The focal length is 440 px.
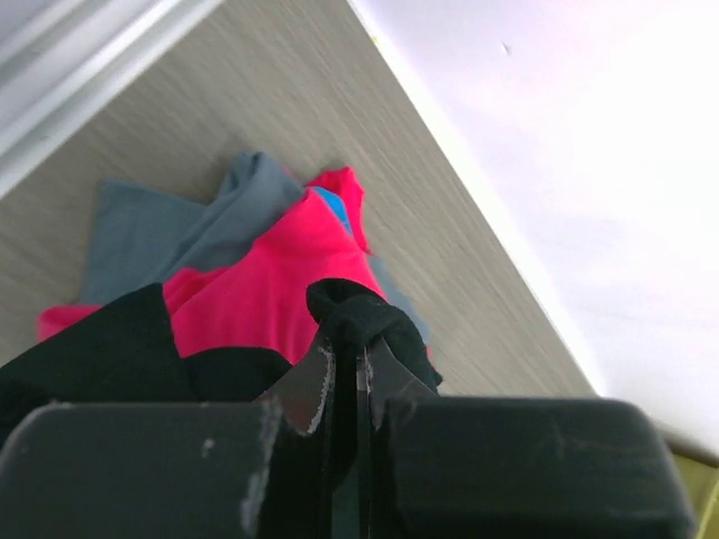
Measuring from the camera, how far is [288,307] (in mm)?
295

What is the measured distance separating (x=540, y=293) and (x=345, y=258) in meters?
0.399

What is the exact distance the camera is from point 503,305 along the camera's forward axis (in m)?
0.577

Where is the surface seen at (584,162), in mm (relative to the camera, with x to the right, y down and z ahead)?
(200, -98, 391)

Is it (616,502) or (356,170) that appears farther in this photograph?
(356,170)

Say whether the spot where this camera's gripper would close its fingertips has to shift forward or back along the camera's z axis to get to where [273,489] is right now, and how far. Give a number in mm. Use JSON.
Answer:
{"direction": "back", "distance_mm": 115}

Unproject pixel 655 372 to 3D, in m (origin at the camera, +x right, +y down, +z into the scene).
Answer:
(0.417, 0.142, 0.616)

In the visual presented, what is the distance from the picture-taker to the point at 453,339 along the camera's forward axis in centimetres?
52.6

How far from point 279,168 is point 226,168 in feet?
0.173

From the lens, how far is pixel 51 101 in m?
0.278

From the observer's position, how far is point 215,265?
294 millimetres

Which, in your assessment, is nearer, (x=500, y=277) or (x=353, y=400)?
(x=353, y=400)

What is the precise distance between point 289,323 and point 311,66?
0.741 feet

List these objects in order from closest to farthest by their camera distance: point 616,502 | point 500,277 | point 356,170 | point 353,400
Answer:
1. point 616,502
2. point 353,400
3. point 356,170
4. point 500,277

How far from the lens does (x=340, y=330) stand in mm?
124

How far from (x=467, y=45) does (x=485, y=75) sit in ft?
0.100

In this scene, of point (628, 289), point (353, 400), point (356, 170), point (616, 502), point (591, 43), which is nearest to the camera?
point (616, 502)

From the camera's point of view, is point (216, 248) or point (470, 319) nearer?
point (216, 248)

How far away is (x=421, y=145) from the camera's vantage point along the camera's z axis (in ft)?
1.510

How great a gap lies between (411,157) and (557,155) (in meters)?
0.139

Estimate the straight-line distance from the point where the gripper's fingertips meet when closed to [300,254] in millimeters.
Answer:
162

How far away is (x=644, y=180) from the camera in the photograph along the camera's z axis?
36.9 cm

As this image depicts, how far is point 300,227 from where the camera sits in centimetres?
30.5

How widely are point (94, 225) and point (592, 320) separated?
59.0 cm

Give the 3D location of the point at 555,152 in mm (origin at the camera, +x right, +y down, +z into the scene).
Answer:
(178, -110, 401)

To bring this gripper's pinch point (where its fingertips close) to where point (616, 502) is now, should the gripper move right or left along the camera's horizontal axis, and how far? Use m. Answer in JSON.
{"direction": "right", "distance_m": 0.021}

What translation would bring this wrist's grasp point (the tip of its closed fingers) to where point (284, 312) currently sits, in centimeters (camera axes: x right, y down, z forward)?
(-4.7, 0.9, 14.4)
